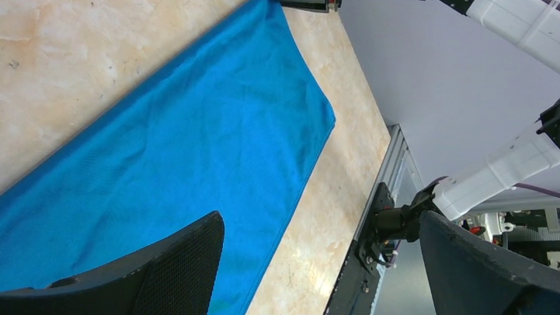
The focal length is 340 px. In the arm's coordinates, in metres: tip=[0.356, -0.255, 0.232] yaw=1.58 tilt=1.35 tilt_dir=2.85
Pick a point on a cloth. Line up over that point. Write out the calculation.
Cloth: at (205, 145)
Going straight down, the gripper lands at: (110, 250)
Offset right in the picture ≈ 0.073 m
Offset up in the picture ≈ 0.119 m
Picture right, in the arm's axes = (cos(yaw), sin(yaw)) = (cos(1.58), sin(1.58)) = (-0.009, 1.000)
Picture up, in the arm's axes = (-sin(yaw), cos(yaw)) = (-1.000, -0.009)
Move = offset right × picture right + offset up × picture up = 0.073 × (-0.009, 1.000) + 0.119 × (-1.000, -0.009) = (-0.120, 0.072) m
New position = tip + move = (0.356, -0.255) + (-0.120, 0.072) = (0.236, -0.183) m
Distance to move = √((-0.120)² + 0.072²) = 0.140 m
Lined up before moving (within 0.02 m)? 0.140 ≥ 0.02, so no
